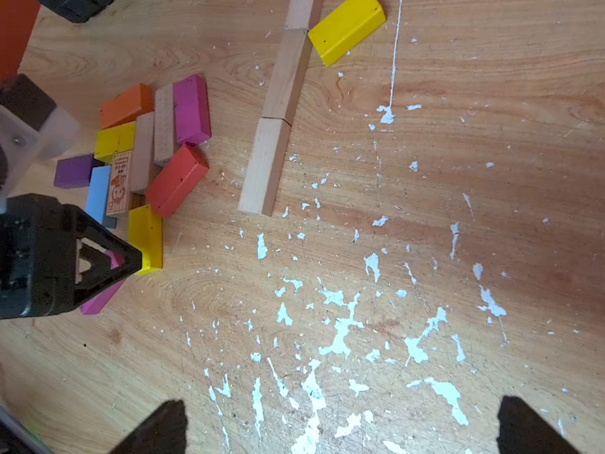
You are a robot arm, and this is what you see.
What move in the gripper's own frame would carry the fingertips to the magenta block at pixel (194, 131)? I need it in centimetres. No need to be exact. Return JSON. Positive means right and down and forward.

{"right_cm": -14, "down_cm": -1, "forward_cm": 26}

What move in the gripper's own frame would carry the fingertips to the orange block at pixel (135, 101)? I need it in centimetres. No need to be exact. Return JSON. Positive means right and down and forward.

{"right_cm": -22, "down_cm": -3, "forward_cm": 31}

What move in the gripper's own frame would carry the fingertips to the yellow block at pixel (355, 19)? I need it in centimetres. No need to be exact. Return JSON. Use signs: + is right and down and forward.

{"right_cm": 1, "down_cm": -10, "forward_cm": 25}

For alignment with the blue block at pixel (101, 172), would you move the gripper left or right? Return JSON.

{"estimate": "left"}

